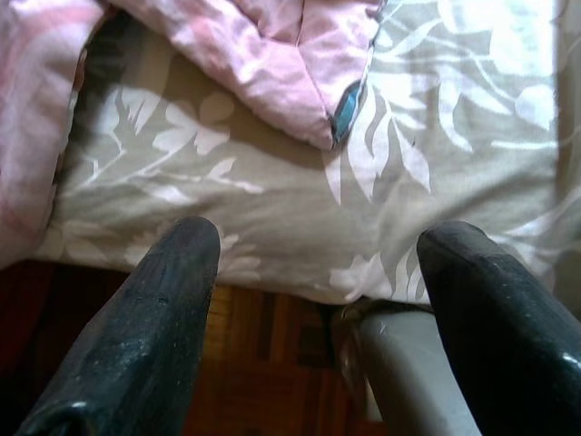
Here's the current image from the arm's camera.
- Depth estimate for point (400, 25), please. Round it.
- 10 in
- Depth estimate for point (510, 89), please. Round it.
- 9 in
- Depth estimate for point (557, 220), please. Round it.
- 9 in
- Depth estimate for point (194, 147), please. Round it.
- 10 in
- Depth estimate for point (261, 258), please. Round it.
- 10 in
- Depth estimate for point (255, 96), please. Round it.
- 9 in
